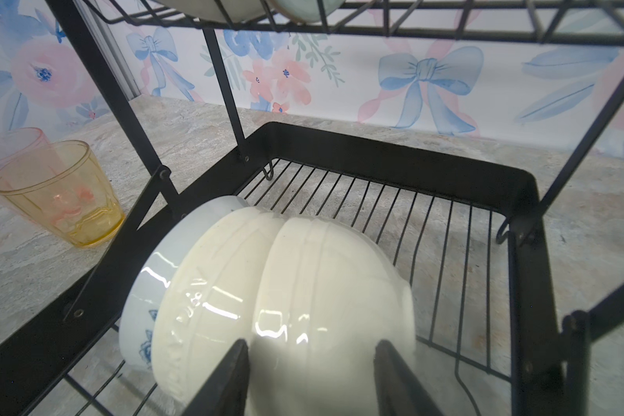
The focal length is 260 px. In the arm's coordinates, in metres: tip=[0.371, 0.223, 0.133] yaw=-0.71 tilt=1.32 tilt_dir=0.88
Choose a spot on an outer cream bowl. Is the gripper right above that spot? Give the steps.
Outer cream bowl: at (322, 278)
Going straight down, the gripper lands at: (308, 355)
Error right in the image ≈ 0.006 m
Error up in the image ≈ 0.025 m
Image right, in the arm's axes = (cos(yaw), sin(yaw)) = (cos(-0.71), sin(-0.71)) = (0.758, -0.652)
Image up, in the arm's axes = (-sin(yaw), cos(yaw)) = (0.652, 0.758)
Move = error right × image right + error up × image up = 0.006 × (0.758, -0.652) + 0.025 × (0.652, 0.758) = (0.021, 0.015) m
Target = tip + move = (0.371, 0.223) + (0.021, 0.015) = (0.392, 0.238) m
Distance to move = √(0.021² + 0.015²) = 0.026 m
Lined up (within 0.02 m)? 0.026 ≥ 0.02, so no
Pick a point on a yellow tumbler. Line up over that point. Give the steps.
Yellow tumbler: at (57, 192)
Going straight down, the gripper lands at: (308, 355)
Error right in the image ≈ -0.244 m
Error up in the image ≈ 0.162 m
Image right, in the arm's axes = (cos(yaw), sin(yaw)) = (cos(-0.71), sin(-0.71)) = (0.758, -0.652)
Image up, in the arm's axes = (-sin(yaw), cos(yaw)) = (0.652, 0.758)
Move = error right × image right + error up × image up = -0.244 × (0.758, -0.652) + 0.162 × (0.652, 0.758) = (-0.079, 0.282) m
Target = tip + move = (0.371, 0.223) + (-0.079, 0.282) = (0.292, 0.505) m
Distance to move = √((-0.079)² + 0.282²) = 0.293 m
Lined up before moving (within 0.02 m)? 0.293 ≥ 0.02, so no
